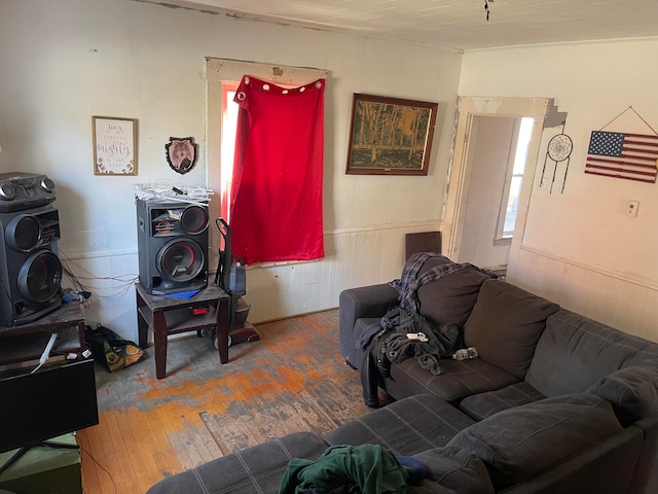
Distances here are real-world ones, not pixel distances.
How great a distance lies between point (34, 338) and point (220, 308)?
1.10 meters

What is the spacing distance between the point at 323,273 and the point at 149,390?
1.83 metres

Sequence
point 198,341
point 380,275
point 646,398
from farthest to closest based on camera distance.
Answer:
point 380,275 → point 198,341 → point 646,398

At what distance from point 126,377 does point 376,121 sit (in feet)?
9.32

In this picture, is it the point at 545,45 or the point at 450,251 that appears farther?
the point at 450,251

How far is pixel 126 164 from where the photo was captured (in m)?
3.30

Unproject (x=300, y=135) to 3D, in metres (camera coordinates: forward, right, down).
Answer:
(3.91, -0.23, -0.89)

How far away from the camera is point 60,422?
6.72 ft

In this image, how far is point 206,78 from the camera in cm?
344

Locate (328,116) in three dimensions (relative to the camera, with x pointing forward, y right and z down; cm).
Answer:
(409, 0, -108)

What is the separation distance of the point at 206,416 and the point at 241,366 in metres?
0.60

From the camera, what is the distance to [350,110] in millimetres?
4164

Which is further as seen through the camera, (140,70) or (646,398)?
(140,70)

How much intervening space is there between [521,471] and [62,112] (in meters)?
3.13

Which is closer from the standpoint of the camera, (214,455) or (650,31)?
(214,455)

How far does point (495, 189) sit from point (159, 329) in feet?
12.6

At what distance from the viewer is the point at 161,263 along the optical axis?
321 centimetres

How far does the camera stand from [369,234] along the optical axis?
459 cm

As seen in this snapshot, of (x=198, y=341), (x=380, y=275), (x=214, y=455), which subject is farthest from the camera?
(x=380, y=275)

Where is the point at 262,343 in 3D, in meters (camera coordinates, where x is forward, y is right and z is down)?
(3.85, -0.52, 0.75)

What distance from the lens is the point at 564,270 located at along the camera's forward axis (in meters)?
3.90

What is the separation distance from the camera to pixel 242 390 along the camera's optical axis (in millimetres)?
3207

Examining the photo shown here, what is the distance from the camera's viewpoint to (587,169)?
369 centimetres
